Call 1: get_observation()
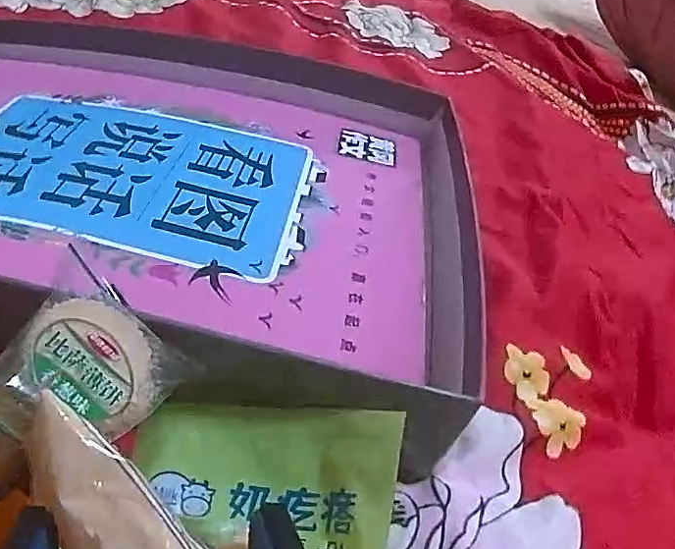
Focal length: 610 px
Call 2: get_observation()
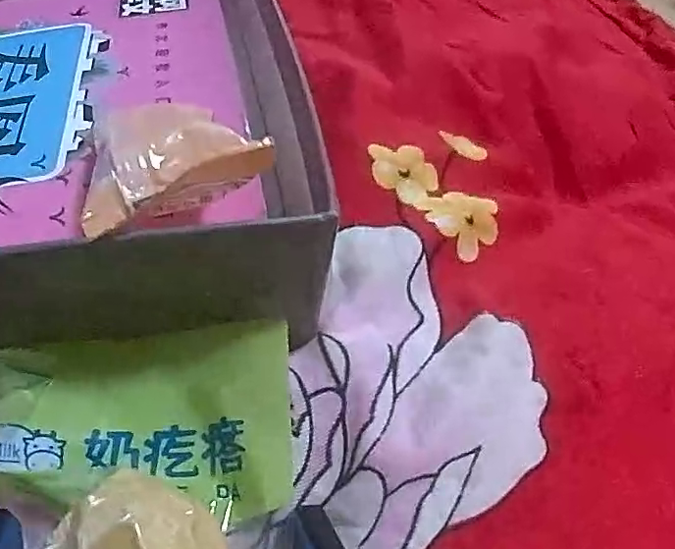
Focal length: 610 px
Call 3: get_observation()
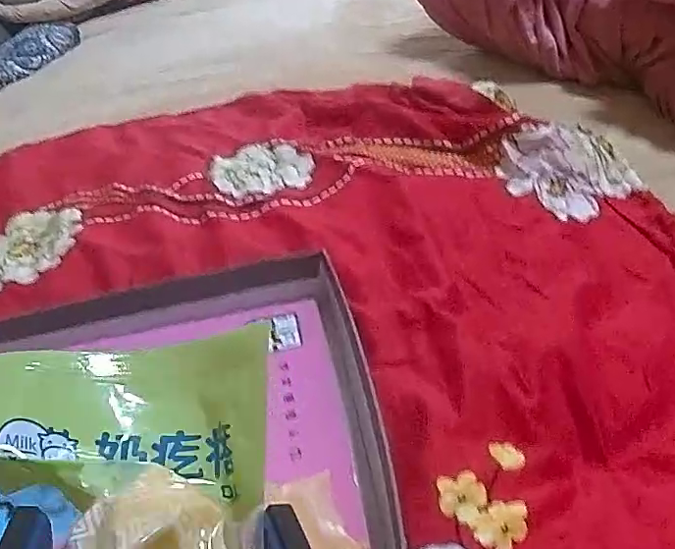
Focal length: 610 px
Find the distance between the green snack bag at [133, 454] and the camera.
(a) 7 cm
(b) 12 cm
b
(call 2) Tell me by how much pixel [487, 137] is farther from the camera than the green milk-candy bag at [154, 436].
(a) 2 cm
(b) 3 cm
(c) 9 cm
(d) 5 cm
c
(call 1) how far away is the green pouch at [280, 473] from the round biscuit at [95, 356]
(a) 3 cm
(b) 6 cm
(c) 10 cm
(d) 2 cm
b
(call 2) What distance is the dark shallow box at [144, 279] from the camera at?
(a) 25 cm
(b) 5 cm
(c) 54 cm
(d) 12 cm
d
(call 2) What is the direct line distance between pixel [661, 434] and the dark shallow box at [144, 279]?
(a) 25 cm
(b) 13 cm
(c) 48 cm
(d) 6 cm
b
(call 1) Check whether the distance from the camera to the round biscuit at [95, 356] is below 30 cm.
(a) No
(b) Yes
b
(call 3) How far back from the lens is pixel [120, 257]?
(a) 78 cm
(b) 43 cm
b
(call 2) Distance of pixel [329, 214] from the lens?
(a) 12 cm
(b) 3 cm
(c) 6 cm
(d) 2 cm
a
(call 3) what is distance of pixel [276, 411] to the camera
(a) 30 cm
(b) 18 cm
a
